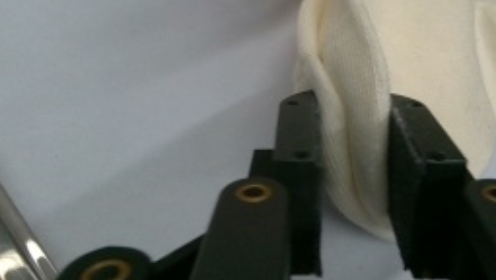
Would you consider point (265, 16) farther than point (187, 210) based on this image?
Yes

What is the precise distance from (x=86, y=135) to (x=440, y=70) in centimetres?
10.1

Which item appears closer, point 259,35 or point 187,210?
point 187,210

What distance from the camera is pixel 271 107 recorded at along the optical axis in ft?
0.410

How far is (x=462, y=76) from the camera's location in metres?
0.126

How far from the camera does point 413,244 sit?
0.075 metres

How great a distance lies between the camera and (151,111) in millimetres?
116

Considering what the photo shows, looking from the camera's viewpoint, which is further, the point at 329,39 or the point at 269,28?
the point at 269,28

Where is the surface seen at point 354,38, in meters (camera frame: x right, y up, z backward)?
(0.025, 0.024, -0.094)

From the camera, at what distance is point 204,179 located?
0.111 metres

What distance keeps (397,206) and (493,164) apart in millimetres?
71

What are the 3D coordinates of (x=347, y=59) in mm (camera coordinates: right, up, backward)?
(23, 19, -94)

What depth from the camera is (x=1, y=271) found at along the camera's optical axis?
0.091 m

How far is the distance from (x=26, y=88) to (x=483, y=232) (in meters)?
0.107

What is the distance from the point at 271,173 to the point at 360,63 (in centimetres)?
3.4

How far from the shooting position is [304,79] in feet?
0.333

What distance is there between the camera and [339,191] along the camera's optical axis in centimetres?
9.5

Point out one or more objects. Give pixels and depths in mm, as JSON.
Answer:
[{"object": "sock", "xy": [421, 16], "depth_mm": 125}]
